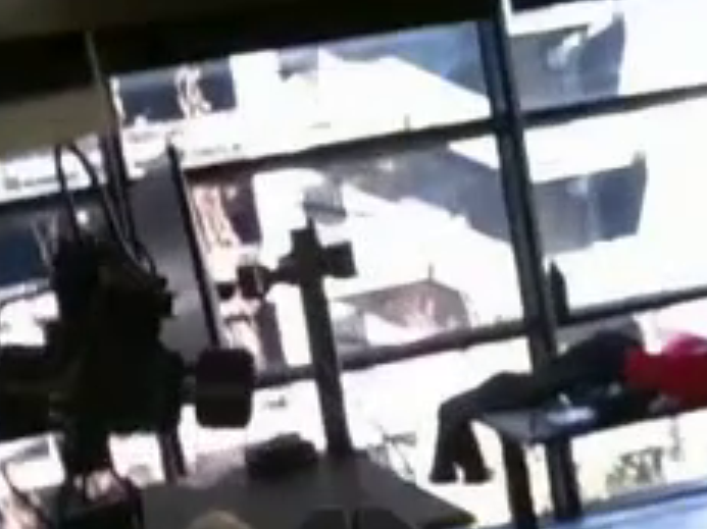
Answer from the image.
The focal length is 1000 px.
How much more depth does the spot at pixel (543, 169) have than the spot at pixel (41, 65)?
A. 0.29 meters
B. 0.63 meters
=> B.
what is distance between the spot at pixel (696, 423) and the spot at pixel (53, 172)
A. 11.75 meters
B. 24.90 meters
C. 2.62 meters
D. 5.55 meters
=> C.
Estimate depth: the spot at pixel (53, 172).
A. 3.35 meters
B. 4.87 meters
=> A.
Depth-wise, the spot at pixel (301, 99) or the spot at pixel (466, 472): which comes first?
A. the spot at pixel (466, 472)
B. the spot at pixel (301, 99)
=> A.
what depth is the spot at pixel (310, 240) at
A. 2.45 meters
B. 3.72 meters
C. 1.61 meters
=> C.
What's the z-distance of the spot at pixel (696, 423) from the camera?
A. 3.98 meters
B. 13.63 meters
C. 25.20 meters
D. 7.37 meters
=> A.
